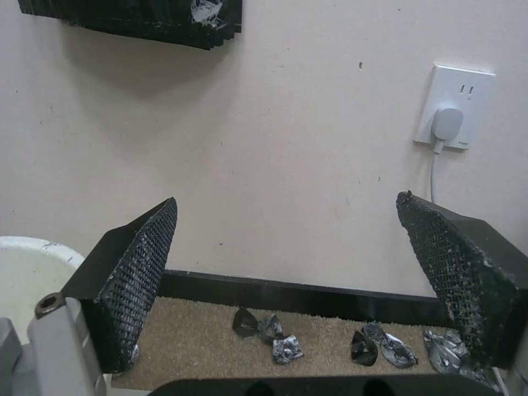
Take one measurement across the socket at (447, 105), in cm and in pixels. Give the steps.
True span ≈ 9.3 cm
Endpoints: (425, 100), (482, 114)
Span in pixels = √((482 − 425)² + (114 − 100)²) = 59 px
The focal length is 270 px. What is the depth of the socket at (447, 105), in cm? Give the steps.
Depth = focal length × true span / span in pixels = 270 × 9.3 / 59 = 42.6 cm
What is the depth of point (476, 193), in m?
0.463
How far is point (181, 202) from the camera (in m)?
0.498
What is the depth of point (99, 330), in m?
0.077
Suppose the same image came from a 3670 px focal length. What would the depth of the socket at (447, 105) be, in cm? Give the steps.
Depth = focal length × true span / span in pixels = 3670 × 9.3 / 59 = 578.5 cm
